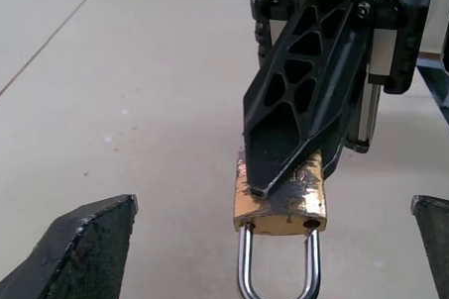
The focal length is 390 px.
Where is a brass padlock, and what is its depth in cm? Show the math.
Location: (294, 209)
Edges: (240, 236), (318, 235)
Span in pixels = sqrt((318 - 240)^2 + (236 - 235)^2) = 78 px
Real span ≈ 2.0 cm
Distance from the camera = focal length * real span / span in pixels = 390 * 2.0 / 78 = 10.0 cm
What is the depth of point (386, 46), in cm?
13.2
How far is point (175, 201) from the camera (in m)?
0.248
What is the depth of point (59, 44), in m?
0.376
